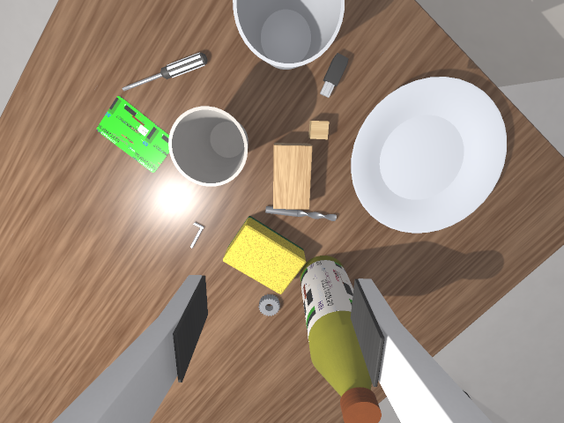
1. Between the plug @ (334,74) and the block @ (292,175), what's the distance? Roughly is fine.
13 centimeters
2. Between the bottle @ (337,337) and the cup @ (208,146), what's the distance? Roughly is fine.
26 centimeters
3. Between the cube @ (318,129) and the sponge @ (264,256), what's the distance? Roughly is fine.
17 centimeters
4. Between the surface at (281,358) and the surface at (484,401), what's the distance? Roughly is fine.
152 centimeters
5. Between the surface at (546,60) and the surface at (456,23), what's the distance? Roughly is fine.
23 centimeters
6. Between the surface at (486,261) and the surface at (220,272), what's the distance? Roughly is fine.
39 centimeters
